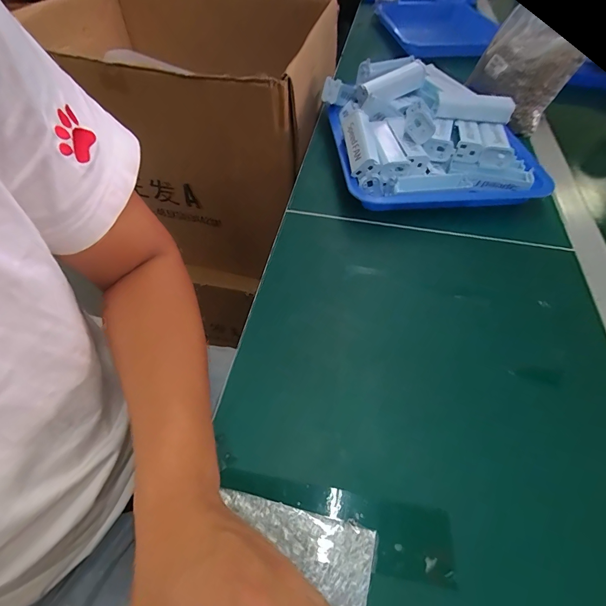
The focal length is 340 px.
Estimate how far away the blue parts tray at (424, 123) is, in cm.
50.5
